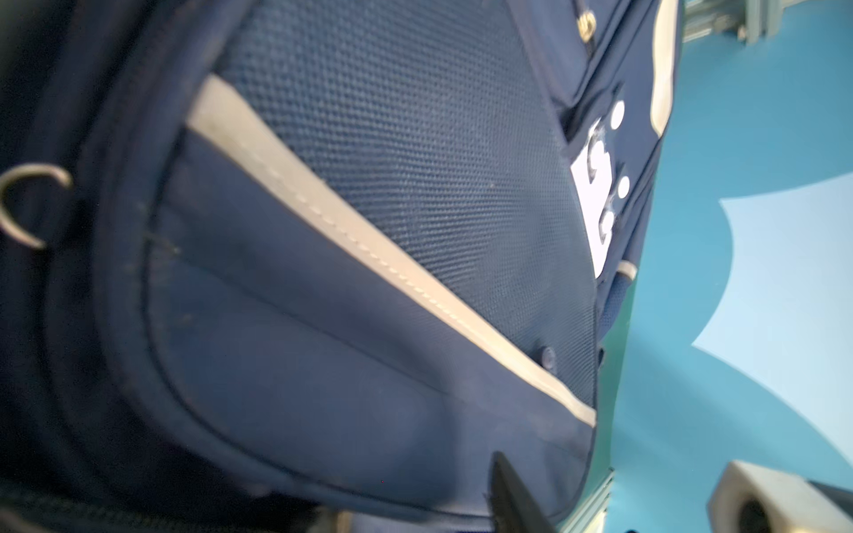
**Shift the hand to face the grey reflective strip seen at (223, 119): how much over and up or down (millimeters)?**
Translate 34 mm left and 88 mm up.

